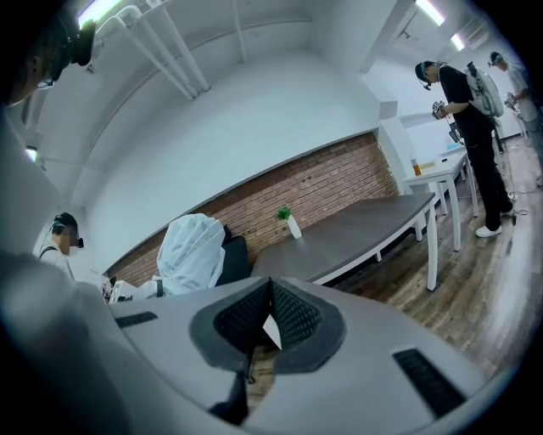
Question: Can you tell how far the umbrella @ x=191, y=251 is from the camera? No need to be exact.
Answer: 0.16 m

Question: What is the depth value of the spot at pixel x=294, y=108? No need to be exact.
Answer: 1.12 m

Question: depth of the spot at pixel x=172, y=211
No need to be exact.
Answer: 1.17 m

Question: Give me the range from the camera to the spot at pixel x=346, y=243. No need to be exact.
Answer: 0.58 m

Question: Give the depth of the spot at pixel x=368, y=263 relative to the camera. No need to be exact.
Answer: 1.28 m

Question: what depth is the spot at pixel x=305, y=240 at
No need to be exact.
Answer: 0.91 m

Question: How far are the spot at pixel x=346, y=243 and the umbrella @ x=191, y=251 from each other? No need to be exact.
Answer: 0.65 m

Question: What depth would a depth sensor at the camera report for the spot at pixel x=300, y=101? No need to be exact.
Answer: 1.12 m

